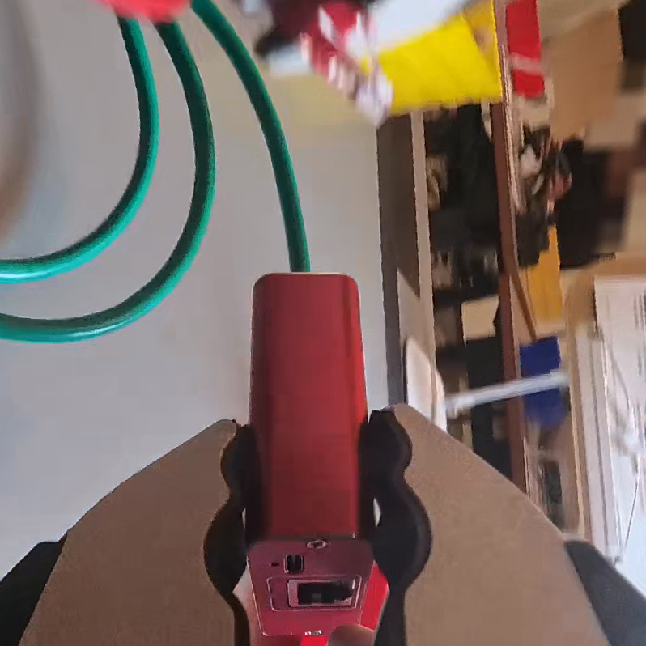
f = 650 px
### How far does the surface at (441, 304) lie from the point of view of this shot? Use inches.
91

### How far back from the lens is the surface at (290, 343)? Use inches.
5

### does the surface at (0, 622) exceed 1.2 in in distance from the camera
yes

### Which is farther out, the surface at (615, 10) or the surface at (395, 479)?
surface at (615, 10)

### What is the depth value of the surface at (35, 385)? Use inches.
8

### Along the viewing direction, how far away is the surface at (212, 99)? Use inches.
13

